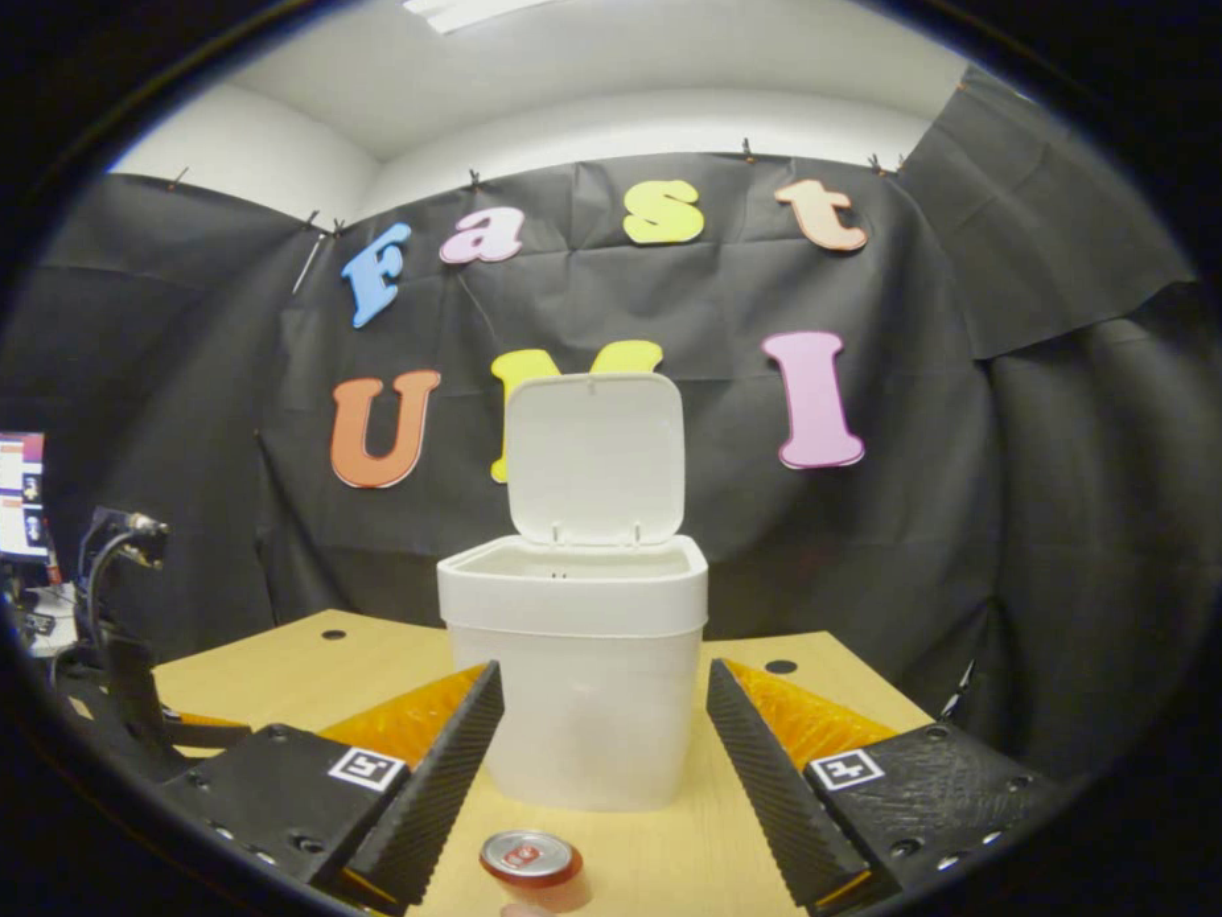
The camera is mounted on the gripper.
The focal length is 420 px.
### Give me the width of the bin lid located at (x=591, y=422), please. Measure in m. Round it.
Maybe 0.19 m.

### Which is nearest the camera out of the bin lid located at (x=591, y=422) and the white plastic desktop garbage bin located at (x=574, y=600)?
The white plastic desktop garbage bin is the nearer one.

